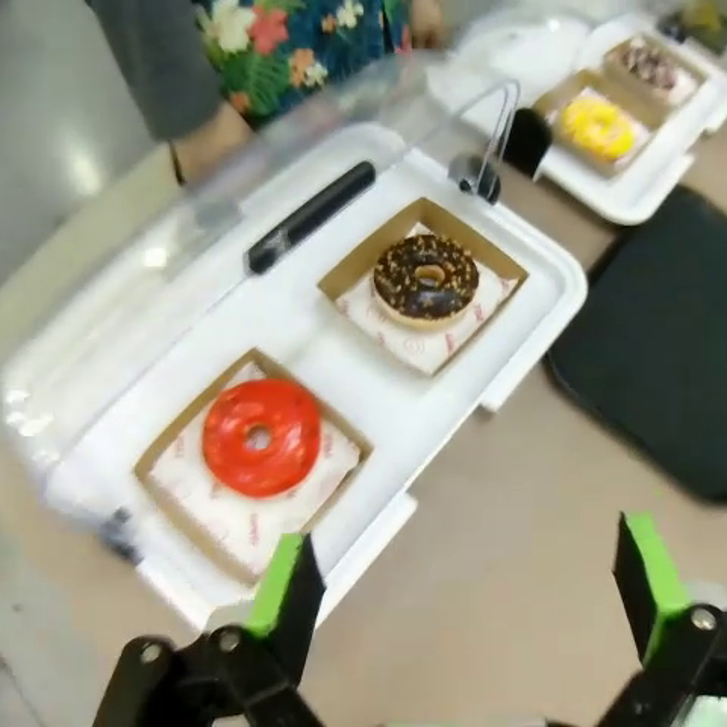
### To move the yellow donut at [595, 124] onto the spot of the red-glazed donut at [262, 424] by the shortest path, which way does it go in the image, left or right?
Left.

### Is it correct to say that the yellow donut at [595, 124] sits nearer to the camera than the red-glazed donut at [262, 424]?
No.

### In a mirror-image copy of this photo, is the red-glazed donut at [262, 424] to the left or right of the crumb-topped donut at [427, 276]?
Right.

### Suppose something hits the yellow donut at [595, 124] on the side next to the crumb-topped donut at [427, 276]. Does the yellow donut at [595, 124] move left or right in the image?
Right.

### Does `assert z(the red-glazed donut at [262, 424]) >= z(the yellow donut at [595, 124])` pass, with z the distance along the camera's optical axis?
No.

